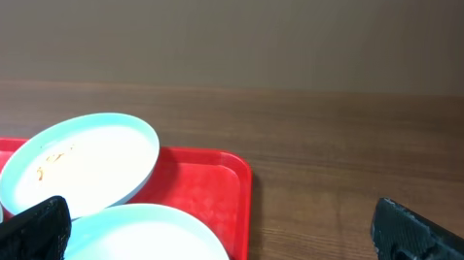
As seen in the photo, from the gripper the plate at (x=86, y=161) is off to the left.
Since the tray at (x=198, y=183) won't move, the plate at (x=86, y=161) must go to the right in the image to meet it.
